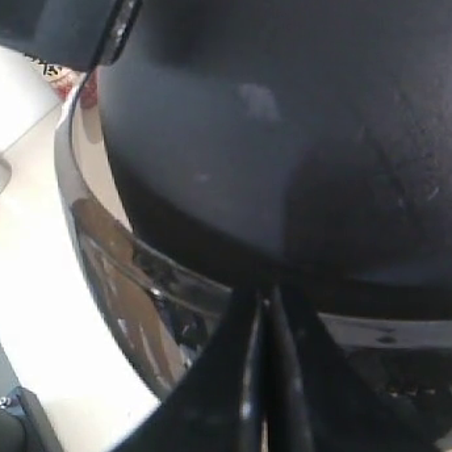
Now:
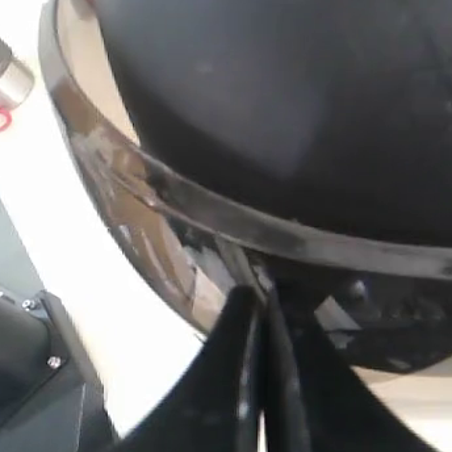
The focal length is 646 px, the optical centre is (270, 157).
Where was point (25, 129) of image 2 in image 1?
[4, 222]
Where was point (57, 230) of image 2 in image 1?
[33, 323]
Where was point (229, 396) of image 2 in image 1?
on the gripper
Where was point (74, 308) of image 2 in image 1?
[51, 403]
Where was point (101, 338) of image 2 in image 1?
[79, 434]
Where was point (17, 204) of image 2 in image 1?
out of view
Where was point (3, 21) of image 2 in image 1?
out of view
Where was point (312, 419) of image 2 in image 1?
on the gripper
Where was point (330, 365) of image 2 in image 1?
on the gripper
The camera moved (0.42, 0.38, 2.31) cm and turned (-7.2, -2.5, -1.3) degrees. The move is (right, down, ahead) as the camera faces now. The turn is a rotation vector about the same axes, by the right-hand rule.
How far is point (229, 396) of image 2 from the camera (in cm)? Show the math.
Match in image 1: it moves with the camera, so can't triangulate
Depth ≈ 8.0 cm
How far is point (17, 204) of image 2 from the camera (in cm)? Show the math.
Match in image 1: out of view, so can't triangulate
Depth ≈ 70.2 cm
